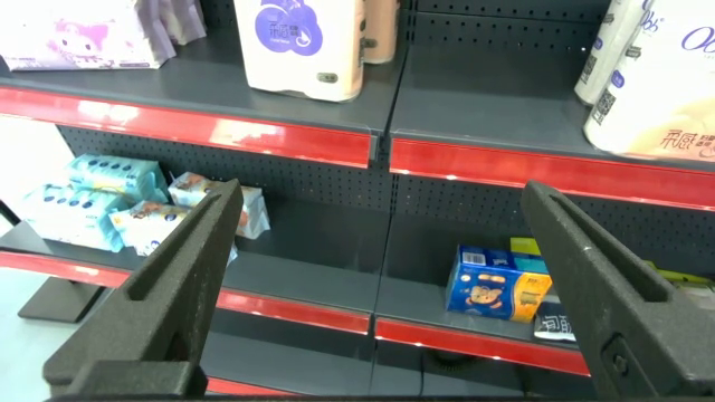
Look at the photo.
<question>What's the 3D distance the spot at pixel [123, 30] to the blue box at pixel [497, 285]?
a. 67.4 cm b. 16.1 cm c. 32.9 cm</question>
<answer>a.</answer>
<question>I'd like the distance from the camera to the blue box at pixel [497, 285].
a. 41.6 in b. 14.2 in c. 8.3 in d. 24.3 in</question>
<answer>d.</answer>
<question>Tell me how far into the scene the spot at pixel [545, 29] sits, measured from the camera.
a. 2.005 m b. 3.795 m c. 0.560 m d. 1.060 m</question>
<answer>c.</answer>
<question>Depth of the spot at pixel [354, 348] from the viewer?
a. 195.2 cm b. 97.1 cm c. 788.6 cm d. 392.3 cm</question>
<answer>b.</answer>
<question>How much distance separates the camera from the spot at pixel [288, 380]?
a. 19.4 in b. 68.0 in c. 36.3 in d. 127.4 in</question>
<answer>c.</answer>
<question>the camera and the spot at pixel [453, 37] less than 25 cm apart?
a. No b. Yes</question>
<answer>a.</answer>
